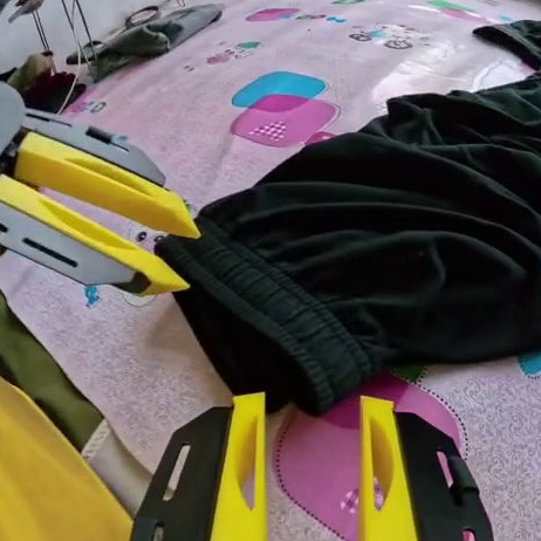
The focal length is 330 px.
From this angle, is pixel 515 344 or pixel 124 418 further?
pixel 124 418

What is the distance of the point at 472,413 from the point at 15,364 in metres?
0.590

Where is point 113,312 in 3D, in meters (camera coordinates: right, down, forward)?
(-0.199, 0.040, 0.399)

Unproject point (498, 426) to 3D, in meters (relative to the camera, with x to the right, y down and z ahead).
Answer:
(0.202, 0.122, 0.221)

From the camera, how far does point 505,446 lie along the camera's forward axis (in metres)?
0.211

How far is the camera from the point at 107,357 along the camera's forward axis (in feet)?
1.187

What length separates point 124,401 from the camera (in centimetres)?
32.0

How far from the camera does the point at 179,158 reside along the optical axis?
21.31 inches

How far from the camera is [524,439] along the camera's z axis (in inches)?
8.29

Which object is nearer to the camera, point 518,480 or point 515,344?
point 518,480

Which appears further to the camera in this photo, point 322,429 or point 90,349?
point 90,349

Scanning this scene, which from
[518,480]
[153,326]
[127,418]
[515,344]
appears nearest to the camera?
[518,480]

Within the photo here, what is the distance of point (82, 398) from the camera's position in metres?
0.343

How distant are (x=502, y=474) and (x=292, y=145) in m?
0.487

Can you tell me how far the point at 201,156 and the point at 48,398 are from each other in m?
0.409

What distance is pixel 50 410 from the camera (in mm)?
344

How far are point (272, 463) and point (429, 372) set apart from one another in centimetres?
16.1

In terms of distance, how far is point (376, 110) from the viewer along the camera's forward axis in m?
0.514

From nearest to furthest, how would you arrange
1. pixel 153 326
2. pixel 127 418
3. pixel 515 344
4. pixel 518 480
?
pixel 518 480
pixel 515 344
pixel 127 418
pixel 153 326

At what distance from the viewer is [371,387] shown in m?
0.263

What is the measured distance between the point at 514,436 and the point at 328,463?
0.576ft

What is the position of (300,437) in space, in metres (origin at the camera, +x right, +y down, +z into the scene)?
(0.024, 0.140, 0.255)

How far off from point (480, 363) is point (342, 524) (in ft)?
0.633
